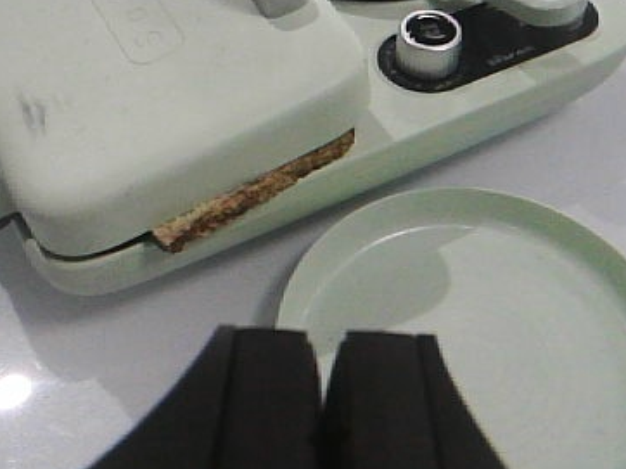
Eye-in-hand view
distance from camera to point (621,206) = 46.4 cm
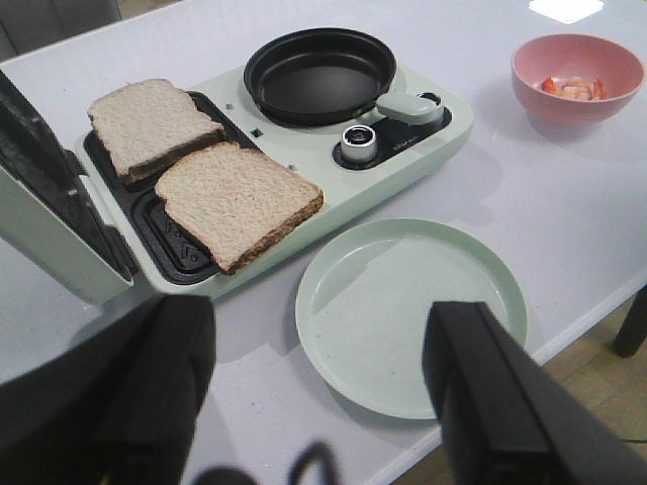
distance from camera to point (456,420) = 9.0 cm
